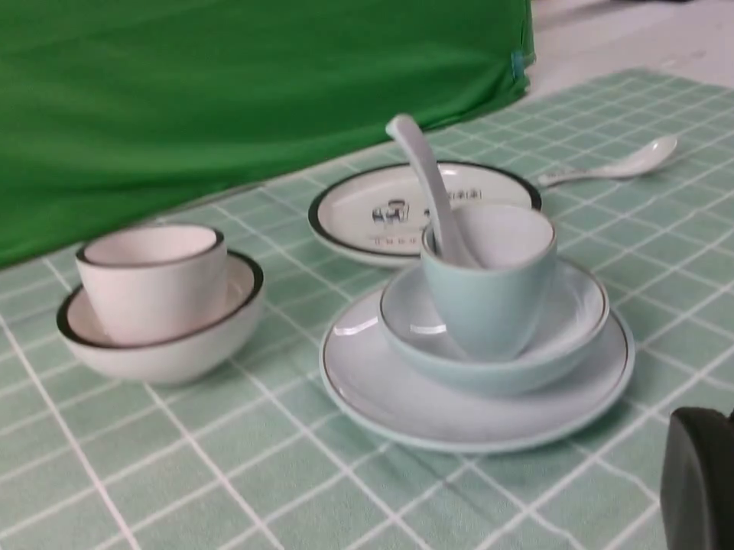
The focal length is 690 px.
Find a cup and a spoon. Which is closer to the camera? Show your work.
Cup: at (488, 296), depth ≈ 35.0 cm
Spoon: at (648, 157), depth ≈ 64.3 cm
Comparison: 35.0 < 64.3
Closer to the camera: cup
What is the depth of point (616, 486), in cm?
32.9
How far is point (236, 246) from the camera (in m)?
0.557
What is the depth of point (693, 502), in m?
0.099
